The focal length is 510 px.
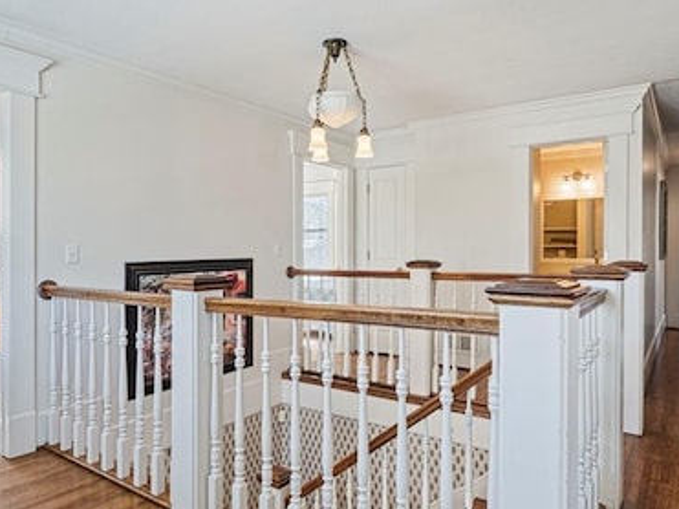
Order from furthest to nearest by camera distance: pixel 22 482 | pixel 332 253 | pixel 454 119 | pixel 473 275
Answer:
pixel 332 253
pixel 454 119
pixel 473 275
pixel 22 482

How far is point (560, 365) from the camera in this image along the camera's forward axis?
1.22 meters

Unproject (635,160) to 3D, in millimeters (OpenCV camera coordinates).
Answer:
(2223, -708, 3902)

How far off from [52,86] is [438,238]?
3.39 metres

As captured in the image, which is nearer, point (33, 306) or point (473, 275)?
point (33, 306)

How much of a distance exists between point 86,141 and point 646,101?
4.04m

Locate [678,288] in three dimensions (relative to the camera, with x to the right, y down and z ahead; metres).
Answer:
(4.90, 0.49, 7.55)

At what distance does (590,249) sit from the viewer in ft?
20.4

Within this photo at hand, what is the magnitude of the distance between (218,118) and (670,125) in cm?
449

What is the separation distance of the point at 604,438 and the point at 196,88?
341 cm

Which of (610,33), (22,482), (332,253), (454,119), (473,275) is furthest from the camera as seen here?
(332,253)

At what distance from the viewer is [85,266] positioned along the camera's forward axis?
3.15 m

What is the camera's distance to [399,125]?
5.17 meters

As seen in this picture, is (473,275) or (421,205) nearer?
(473,275)

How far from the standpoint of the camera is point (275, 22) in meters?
2.77

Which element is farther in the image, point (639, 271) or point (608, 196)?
point (608, 196)

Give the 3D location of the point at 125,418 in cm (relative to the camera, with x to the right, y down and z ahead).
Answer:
(-103, 78, 244)

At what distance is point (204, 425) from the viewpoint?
2044 mm

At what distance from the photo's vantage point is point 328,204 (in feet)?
19.9

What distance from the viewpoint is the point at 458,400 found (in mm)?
3328

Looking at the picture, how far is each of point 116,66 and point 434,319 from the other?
2892 millimetres

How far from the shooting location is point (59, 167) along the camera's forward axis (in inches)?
119

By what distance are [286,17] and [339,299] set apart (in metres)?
3.32
